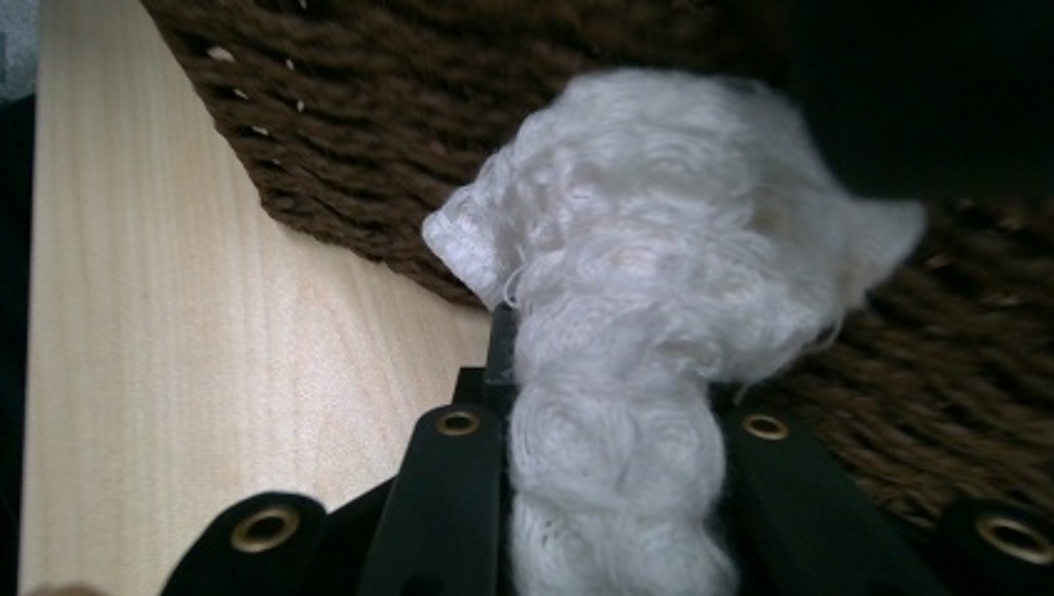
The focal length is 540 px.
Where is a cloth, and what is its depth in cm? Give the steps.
Location: (647, 249)
Edge pixels: (510, 537), (750, 82)
Size in pixels = √((750 - 510)² + (537 - 82)²) = 514 px
Real size ≈ 5.9 cm
Depth = focal length × real size / size in pixels = 540 × 5.9 / 514 = 6.2 cm
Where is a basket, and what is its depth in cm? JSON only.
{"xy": [436, 100], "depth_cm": 9.0}
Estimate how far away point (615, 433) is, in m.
0.06
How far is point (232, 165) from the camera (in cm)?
16.7
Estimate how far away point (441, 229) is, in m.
0.09
